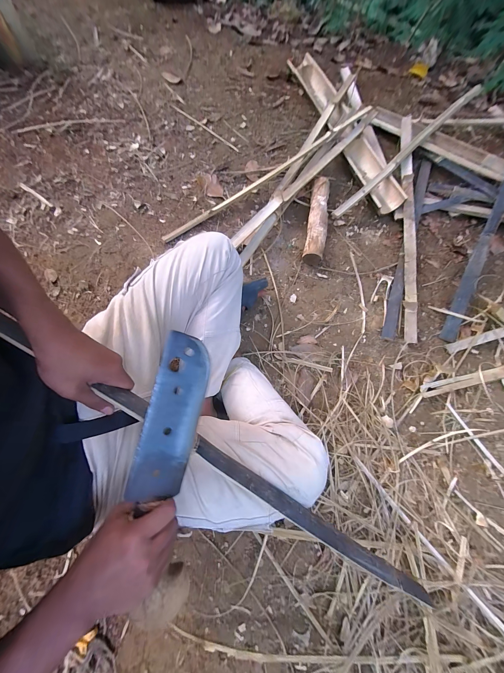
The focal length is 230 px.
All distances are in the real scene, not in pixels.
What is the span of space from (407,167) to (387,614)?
3.996 feet

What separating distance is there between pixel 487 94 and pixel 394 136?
644mm

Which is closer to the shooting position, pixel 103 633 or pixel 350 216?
pixel 103 633

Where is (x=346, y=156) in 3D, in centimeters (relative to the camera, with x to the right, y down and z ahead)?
(34.6, -65.5, 84.1)

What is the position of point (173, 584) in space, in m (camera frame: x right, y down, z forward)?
(-0.102, 0.322, 0.300)

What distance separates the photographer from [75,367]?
26.7 cm

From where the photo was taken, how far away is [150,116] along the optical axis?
96.3 cm

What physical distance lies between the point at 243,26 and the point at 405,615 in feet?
8.421

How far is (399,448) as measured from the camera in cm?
57.5

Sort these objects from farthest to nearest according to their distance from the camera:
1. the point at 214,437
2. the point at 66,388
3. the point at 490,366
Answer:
the point at 490,366, the point at 214,437, the point at 66,388

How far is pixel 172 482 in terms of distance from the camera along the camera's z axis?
30.5 cm

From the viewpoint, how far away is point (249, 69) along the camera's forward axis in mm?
1108

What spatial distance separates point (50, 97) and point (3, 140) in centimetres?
28.5

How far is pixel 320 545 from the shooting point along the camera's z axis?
20.58 inches

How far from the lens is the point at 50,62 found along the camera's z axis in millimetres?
1047

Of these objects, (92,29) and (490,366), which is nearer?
(490,366)

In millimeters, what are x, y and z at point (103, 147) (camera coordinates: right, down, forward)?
(-583, -741, 903)

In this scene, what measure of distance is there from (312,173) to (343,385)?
69.0 cm

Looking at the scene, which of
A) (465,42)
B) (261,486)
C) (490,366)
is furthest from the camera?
(465,42)

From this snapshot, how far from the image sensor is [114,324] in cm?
41.3

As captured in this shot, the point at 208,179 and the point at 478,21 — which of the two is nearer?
the point at 208,179

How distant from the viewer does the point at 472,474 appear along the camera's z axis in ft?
1.864

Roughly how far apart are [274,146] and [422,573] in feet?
4.379
